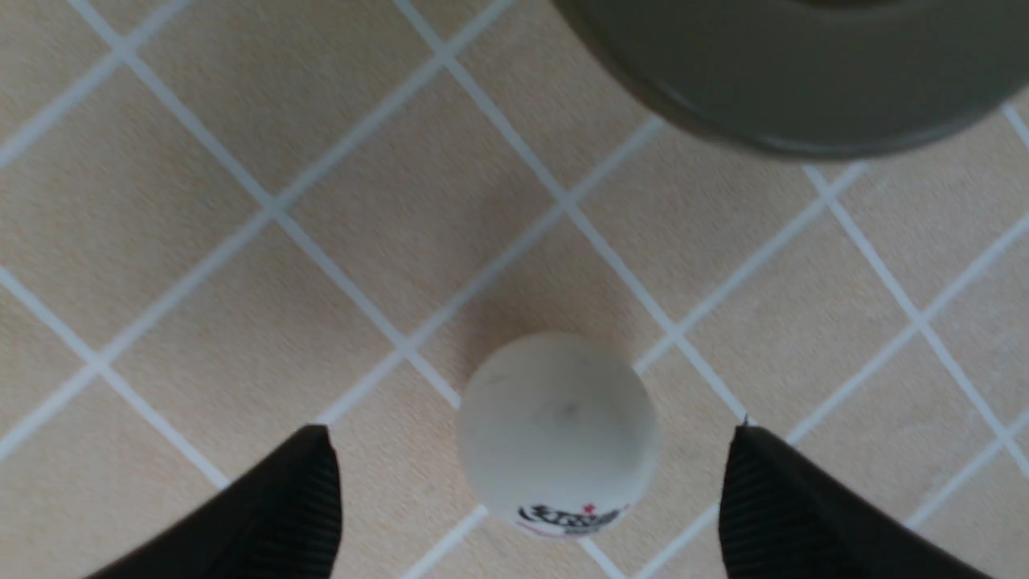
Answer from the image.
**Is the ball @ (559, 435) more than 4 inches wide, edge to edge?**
no

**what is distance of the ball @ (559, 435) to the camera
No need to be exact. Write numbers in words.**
five inches

